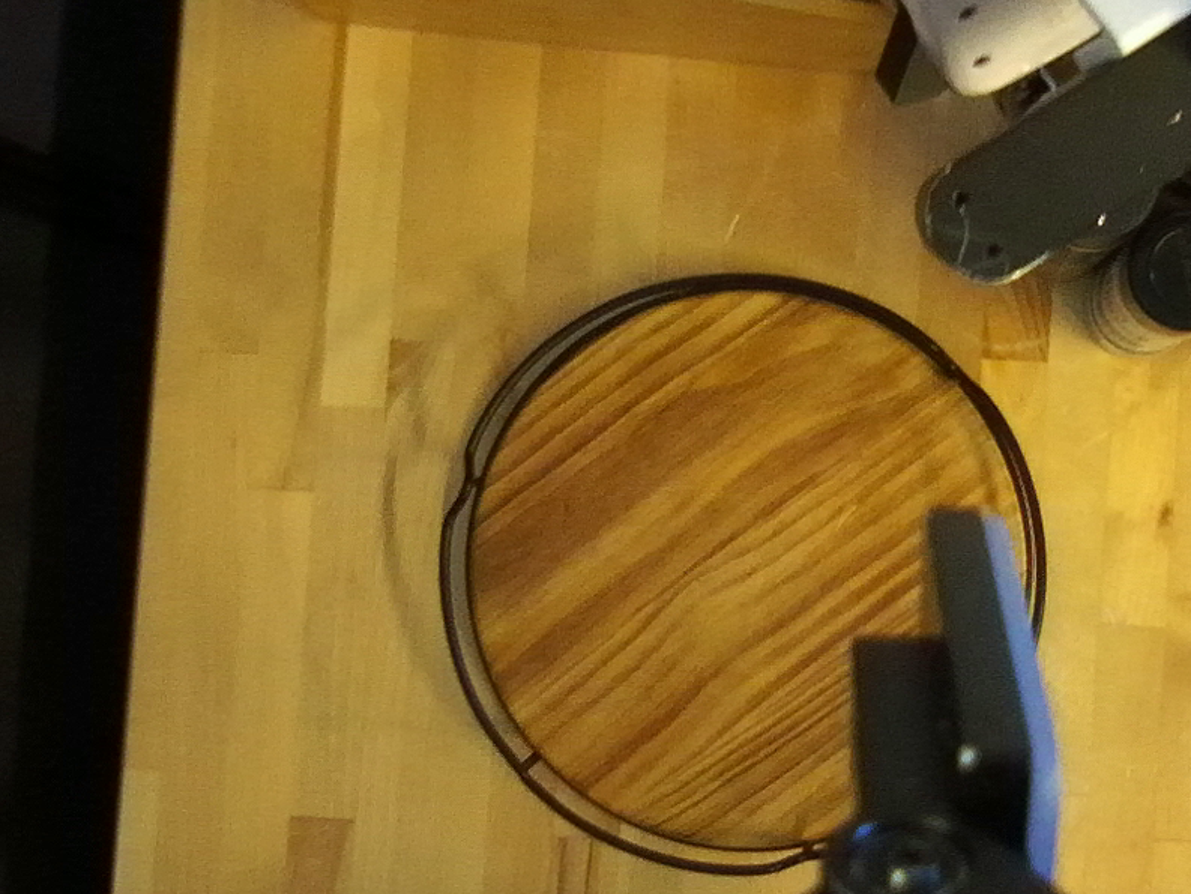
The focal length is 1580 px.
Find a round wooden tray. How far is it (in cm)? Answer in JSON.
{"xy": [720, 448], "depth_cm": 64.8}
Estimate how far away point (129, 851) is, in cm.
67.5
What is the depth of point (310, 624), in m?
0.68
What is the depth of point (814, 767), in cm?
64.4
